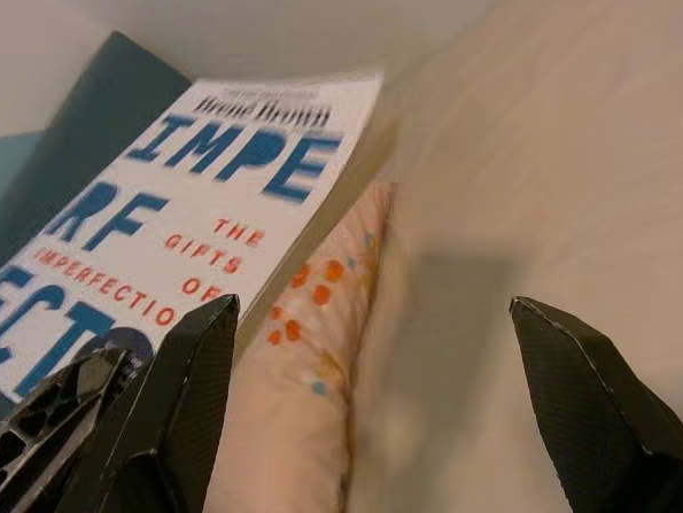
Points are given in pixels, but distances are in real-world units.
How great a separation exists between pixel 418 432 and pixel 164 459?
0.48 m

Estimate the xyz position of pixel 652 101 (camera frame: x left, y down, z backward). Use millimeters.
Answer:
(-274, -137, -416)

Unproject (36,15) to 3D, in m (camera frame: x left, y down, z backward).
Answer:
(0.581, -0.459, -0.891)

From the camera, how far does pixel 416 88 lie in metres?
0.86

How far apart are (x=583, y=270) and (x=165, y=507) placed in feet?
1.35

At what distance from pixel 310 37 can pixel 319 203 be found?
2.671 ft

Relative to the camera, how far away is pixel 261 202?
20.2 centimetres

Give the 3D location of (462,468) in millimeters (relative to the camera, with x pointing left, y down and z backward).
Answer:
(-111, 196, -436)

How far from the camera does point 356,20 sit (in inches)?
33.92

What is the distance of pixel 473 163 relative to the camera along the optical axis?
2.015 feet

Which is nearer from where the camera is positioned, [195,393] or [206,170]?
[195,393]

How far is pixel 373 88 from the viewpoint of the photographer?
0.23 metres

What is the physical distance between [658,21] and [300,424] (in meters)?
0.57

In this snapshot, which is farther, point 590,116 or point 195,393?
point 590,116

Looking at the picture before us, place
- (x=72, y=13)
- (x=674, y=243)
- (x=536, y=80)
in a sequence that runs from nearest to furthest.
1. (x=674, y=243)
2. (x=536, y=80)
3. (x=72, y=13)

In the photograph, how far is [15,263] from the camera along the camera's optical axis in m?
0.22

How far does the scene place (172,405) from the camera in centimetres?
7.1

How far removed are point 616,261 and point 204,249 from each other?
34.1cm

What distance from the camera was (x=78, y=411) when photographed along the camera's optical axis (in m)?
0.14

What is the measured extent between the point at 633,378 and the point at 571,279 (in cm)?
36.8

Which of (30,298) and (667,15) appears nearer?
(30,298)

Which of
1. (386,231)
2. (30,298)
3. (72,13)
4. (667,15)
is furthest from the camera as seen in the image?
(72,13)

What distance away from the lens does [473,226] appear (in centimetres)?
55.9
